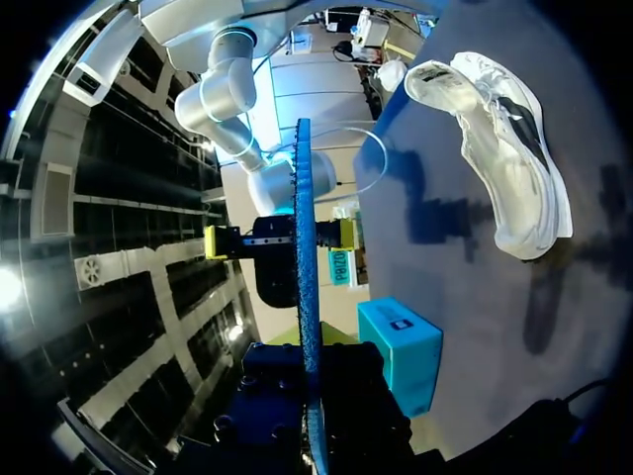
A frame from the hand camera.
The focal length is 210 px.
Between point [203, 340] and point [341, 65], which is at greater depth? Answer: Point [203, 340]
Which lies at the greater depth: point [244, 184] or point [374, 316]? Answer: Point [244, 184]
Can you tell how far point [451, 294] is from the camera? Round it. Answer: 0.4 m
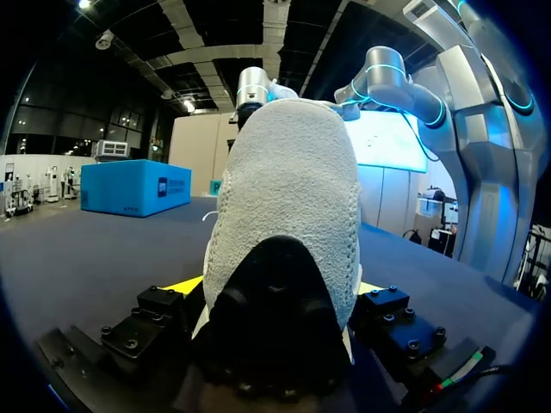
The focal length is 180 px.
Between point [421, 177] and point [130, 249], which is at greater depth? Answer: Point [421, 177]
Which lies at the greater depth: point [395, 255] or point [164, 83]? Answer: Point [164, 83]
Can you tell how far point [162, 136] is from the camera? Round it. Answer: 4.9 m
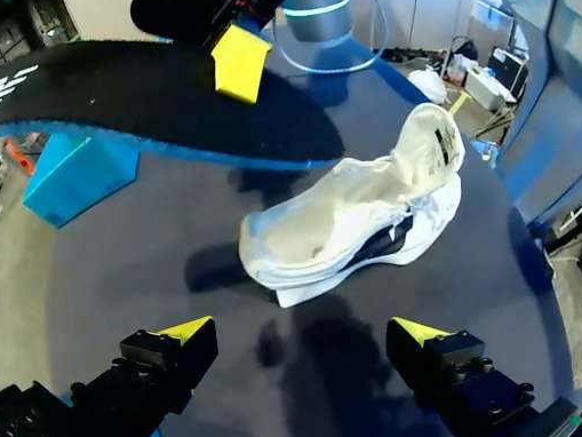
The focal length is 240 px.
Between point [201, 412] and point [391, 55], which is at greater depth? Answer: Point [391, 55]
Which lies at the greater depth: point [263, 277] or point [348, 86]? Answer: Point [348, 86]
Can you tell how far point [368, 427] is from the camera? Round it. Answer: 0.2 m
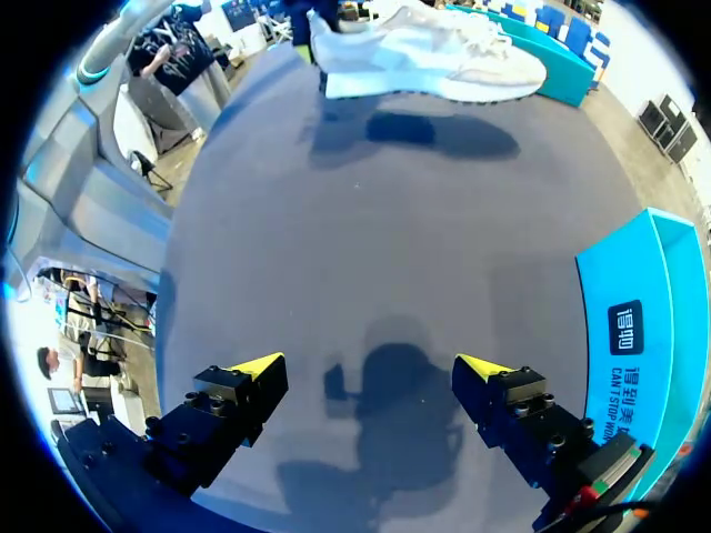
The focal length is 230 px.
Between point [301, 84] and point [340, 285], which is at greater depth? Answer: Point [301, 84]
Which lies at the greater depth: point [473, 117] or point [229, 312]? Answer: Point [473, 117]
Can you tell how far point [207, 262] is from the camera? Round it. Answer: 0.3 m
